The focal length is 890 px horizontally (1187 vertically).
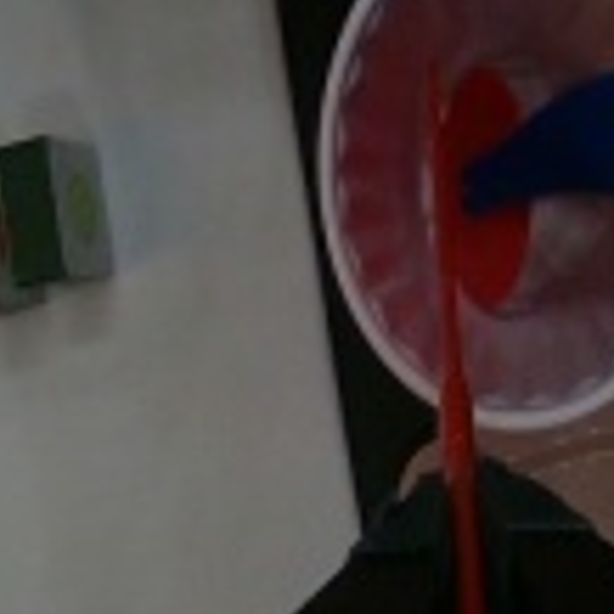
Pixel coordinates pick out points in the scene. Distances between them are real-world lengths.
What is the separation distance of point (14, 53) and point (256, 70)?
0.098 metres

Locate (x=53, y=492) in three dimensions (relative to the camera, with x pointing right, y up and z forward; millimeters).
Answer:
(-102, -57, 370)

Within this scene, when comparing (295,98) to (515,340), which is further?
(295,98)

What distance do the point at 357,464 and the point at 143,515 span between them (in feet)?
0.290

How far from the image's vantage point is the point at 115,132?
1.184 ft

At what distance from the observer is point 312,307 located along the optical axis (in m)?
0.344

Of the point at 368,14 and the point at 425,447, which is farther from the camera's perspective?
the point at 425,447

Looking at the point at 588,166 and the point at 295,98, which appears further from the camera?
the point at 295,98

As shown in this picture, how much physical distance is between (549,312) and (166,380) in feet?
0.525

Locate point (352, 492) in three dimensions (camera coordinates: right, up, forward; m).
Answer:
(0.018, -0.054, 0.341)

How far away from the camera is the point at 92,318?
364 mm

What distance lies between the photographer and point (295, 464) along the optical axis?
0.346 m

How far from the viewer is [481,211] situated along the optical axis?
288mm

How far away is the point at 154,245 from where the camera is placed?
358 mm

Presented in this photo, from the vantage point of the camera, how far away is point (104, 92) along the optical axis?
0.361 meters

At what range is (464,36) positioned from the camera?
27.5 cm

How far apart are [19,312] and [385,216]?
0.573 feet

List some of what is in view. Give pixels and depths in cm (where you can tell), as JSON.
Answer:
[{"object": "white board", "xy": [14, 481], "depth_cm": 37.4}, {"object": "red cup", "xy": [402, 143]}]
